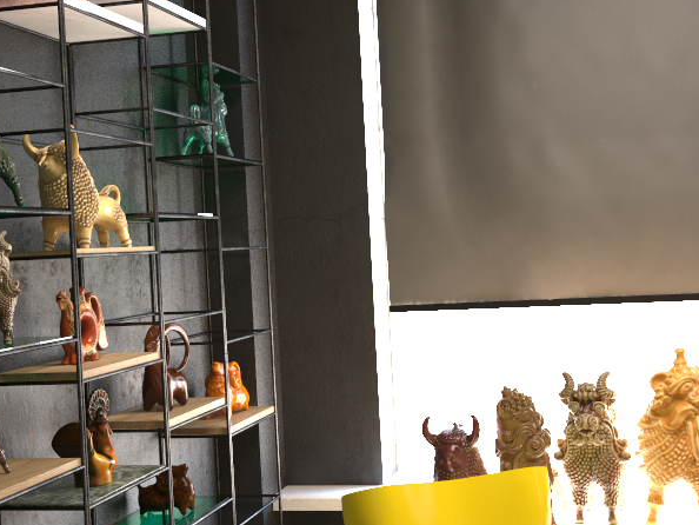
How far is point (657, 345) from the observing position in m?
4.44

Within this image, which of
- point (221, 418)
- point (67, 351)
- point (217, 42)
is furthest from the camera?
point (217, 42)

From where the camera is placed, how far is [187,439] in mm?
4085

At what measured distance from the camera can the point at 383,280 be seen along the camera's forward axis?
4.65 meters

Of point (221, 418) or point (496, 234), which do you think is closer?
point (221, 418)

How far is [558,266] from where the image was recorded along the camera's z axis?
4245mm

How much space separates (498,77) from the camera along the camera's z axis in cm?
428

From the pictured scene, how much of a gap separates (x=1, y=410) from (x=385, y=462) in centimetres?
200

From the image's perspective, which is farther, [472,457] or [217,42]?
[217,42]

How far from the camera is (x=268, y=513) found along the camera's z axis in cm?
438

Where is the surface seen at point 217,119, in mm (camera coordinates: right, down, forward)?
(-510, -555, 4064)

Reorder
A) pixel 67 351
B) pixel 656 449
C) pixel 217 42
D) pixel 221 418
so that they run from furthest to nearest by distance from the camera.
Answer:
pixel 217 42 > pixel 221 418 > pixel 656 449 > pixel 67 351

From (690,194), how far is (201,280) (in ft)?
6.58

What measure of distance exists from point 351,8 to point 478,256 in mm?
1196

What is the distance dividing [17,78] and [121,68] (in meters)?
0.66

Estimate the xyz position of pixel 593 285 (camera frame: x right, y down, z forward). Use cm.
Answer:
(101, 9, 423)

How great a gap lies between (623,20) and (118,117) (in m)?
2.04

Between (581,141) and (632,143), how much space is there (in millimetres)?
204

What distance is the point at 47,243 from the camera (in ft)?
9.87

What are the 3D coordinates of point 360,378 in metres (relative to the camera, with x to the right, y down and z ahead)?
(0.05, 0.50, 4.50)

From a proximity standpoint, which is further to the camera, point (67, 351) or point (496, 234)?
point (496, 234)

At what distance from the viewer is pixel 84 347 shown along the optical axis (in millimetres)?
3067

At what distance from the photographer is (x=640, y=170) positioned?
4.16m
